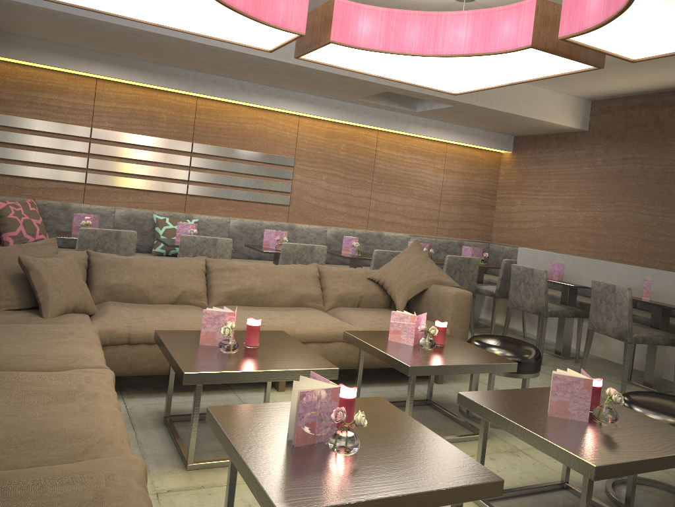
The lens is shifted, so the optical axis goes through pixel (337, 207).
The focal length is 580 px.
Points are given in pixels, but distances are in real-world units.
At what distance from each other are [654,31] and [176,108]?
14.1 ft

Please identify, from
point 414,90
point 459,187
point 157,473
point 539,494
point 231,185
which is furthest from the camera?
point 459,187

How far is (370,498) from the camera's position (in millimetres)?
1400

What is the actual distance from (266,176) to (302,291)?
2.37 meters

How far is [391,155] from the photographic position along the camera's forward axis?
6640 millimetres

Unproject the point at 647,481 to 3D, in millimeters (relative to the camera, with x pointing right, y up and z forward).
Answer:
(1401, -1236, 2633)

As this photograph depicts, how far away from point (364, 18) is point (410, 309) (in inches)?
84.3

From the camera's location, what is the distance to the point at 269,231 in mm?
5110

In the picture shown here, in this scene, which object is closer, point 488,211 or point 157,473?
point 157,473

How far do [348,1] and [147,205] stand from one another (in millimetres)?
3312

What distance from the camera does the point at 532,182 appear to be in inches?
269

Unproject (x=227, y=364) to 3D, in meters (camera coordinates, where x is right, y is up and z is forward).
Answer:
(-0.44, -0.63, 2.36)

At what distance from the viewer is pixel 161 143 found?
548cm

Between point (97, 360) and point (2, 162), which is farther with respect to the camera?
point (2, 162)

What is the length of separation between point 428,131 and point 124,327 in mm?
4509

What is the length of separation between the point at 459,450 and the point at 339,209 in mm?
4695

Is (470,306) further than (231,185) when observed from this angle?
No

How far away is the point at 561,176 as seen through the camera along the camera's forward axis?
647 cm

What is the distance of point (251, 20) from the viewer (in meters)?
2.70

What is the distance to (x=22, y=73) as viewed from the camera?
4.96 meters

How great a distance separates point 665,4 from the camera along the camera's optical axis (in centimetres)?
198

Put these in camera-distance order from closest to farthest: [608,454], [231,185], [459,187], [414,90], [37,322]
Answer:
[608,454] < [37,322] < [414,90] < [231,185] < [459,187]

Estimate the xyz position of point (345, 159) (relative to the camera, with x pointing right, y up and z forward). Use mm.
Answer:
(90, 526, 6380)
